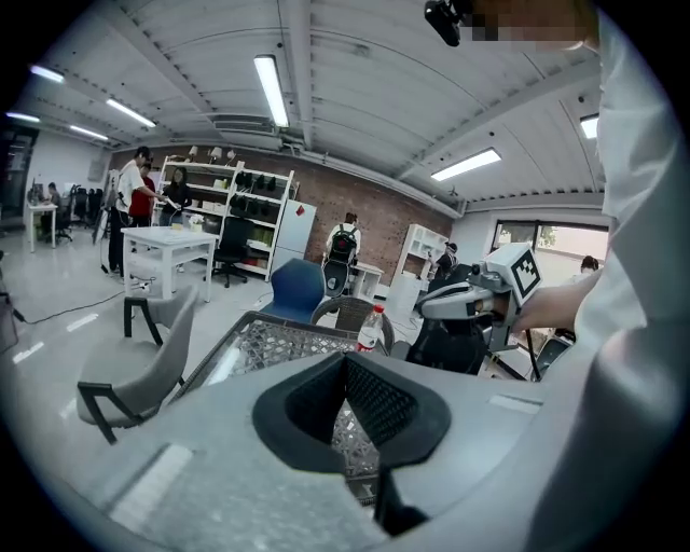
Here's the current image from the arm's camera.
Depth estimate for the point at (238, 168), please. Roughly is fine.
89 in
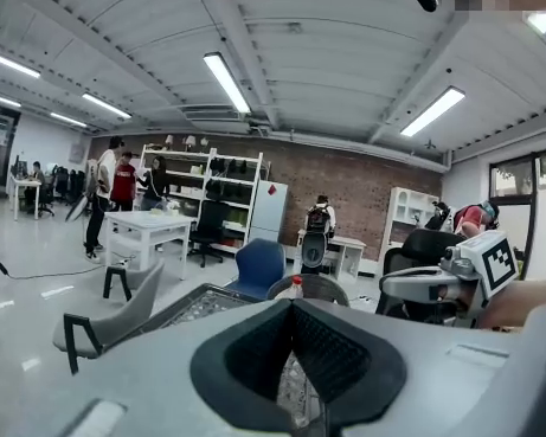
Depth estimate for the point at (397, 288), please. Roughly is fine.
7 in
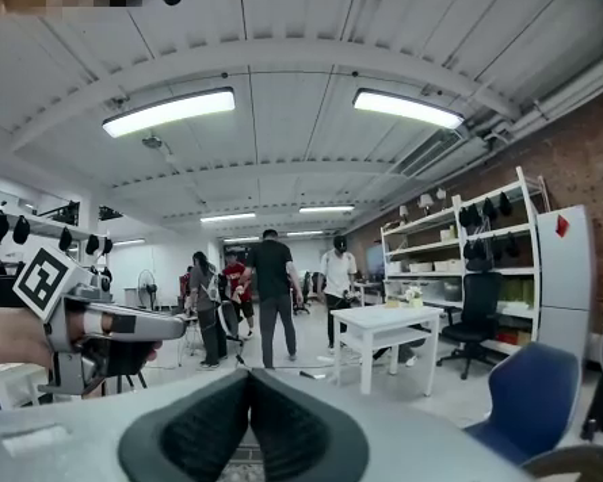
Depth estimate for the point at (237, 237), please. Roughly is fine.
180 in
